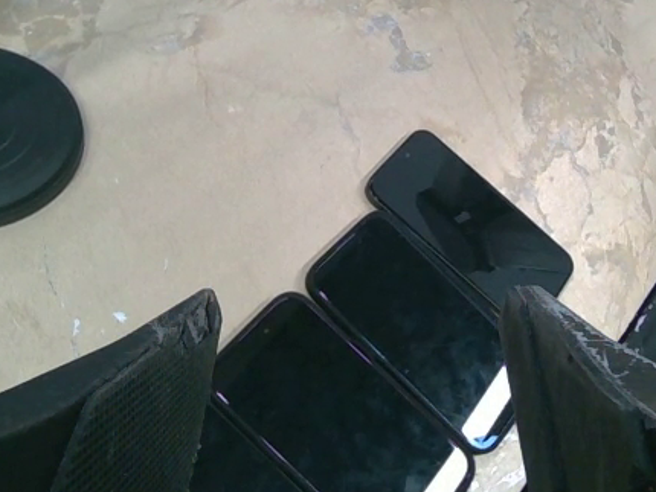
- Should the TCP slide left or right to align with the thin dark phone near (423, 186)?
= right
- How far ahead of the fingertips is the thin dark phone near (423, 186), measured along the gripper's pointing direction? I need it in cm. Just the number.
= 21.9
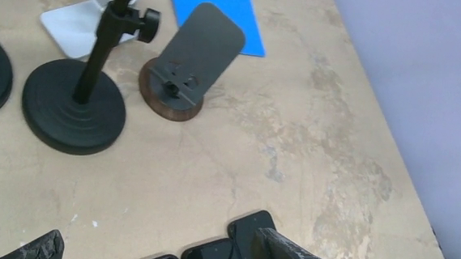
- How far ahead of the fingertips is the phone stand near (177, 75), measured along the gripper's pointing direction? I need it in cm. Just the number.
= 27.5
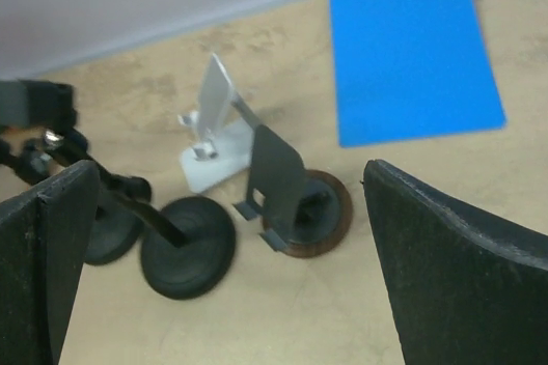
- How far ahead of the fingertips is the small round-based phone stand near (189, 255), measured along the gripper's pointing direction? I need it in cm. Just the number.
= 10.2
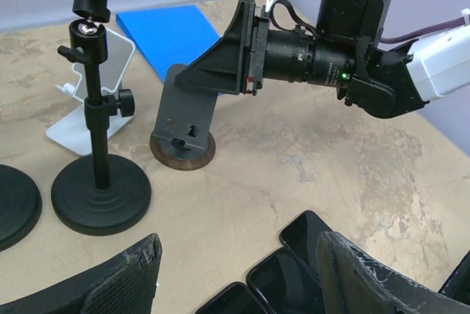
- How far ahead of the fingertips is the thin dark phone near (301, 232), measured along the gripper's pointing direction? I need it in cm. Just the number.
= 19.6
